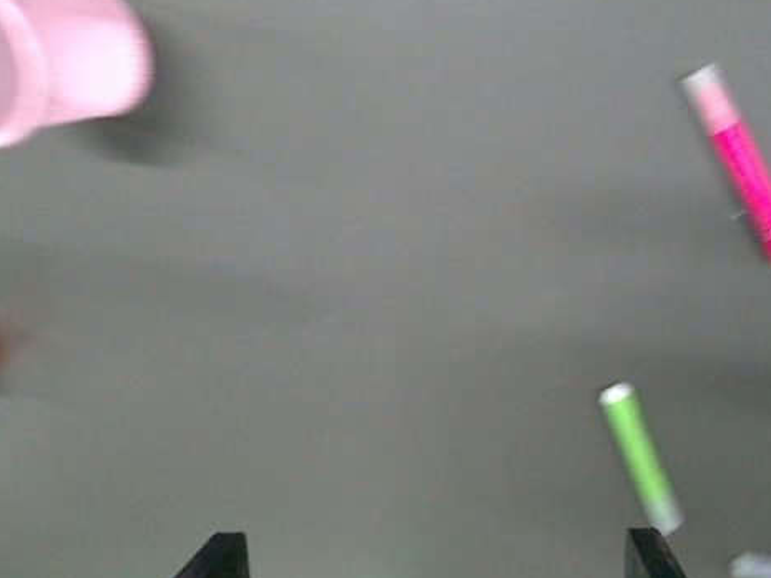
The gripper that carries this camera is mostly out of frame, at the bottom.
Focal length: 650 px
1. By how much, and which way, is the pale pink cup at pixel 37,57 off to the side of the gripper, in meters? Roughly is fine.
Roughly 0.21m to the left for the pale pink cup at pixel 37,57.
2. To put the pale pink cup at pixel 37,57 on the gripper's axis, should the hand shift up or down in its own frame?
In the gripper's own frame, the vertical direction toward the pale pink cup at pixel 37,57 is up.
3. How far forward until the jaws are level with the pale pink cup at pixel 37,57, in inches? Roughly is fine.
The pale pink cup at pixel 37,57: 7in.
